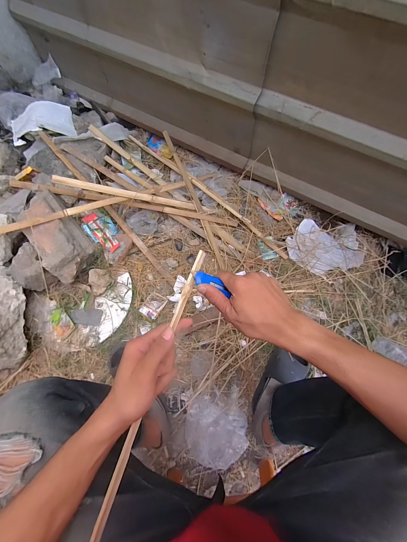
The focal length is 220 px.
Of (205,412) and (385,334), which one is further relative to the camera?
(385,334)

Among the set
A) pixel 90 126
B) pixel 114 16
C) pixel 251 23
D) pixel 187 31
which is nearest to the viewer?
pixel 251 23

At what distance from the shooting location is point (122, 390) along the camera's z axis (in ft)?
0.85

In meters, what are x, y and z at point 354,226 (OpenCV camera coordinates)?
(0.611, -0.181, 0.886)

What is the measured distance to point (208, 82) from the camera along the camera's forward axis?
0.73 m

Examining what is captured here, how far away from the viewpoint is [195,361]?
0.75 meters

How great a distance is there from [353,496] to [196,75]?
108.8cm

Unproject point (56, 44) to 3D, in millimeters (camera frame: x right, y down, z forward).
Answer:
(-652, -1004, 973)

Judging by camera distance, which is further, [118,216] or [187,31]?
[118,216]

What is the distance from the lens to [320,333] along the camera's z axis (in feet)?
0.94

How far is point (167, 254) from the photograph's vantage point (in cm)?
88.7

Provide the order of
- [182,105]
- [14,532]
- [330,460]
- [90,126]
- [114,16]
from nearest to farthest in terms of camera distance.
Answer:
[14,532] < [330,460] < [114,16] < [182,105] < [90,126]

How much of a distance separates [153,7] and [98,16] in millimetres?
245

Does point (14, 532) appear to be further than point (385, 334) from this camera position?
No

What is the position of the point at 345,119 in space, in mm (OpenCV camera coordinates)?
(418, -446, 648)

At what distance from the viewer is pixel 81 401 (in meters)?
0.36

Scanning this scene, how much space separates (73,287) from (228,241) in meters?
0.61

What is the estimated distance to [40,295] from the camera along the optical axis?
31.40 inches

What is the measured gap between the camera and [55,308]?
808 millimetres

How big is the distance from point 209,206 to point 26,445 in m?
0.84

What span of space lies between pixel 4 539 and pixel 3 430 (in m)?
0.10

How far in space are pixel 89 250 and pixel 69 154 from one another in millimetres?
465

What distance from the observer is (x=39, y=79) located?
108.2 cm
